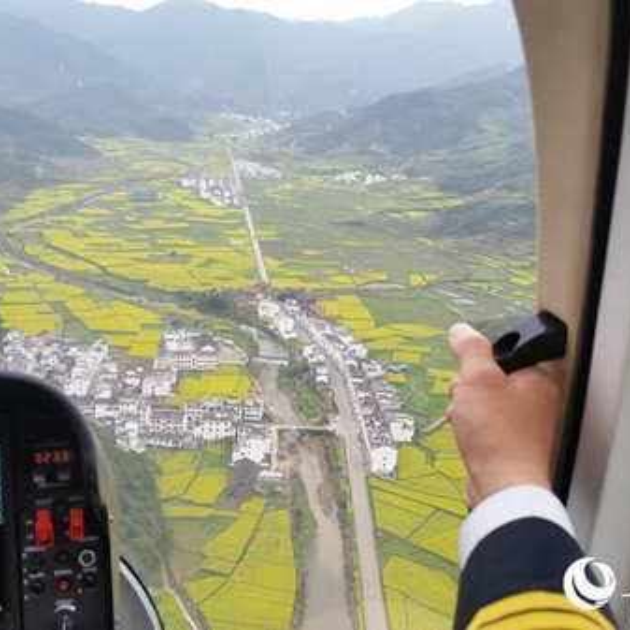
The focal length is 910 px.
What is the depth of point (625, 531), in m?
0.803
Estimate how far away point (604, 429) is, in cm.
77.2
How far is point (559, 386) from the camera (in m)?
0.795
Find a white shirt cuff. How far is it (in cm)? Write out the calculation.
Pixel: (509, 515)
Endpoints: (458, 533), (558, 500)
Size in pixels = sqrt((558 - 458)^2 + (533 - 500)^2) = 105 px
Real size: about 8.0 cm
Distance = focal length * real size / size in pixels = 910 * 8.0 / 105 = 69.3 cm
